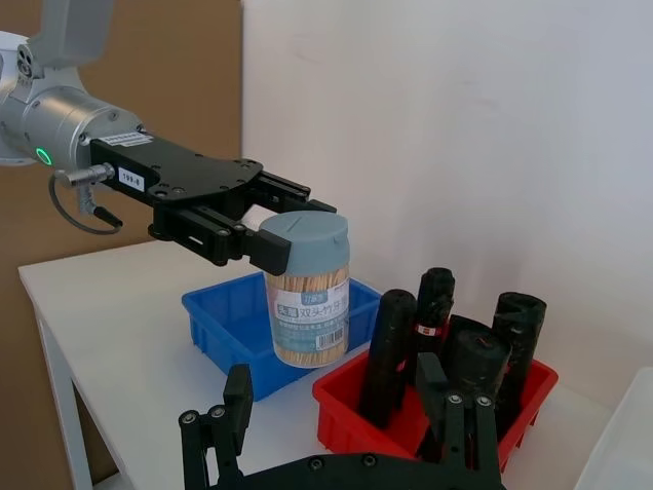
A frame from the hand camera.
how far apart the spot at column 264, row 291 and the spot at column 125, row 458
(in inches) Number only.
12
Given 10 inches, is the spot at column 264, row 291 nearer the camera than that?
nope
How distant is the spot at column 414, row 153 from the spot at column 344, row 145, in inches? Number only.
6
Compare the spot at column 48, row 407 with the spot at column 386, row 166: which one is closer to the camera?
spot at column 386, row 166
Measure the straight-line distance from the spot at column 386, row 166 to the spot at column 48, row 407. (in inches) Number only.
33
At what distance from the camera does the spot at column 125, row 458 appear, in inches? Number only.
15
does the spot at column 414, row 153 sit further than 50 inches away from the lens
nope
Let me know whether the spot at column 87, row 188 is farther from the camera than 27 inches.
nope
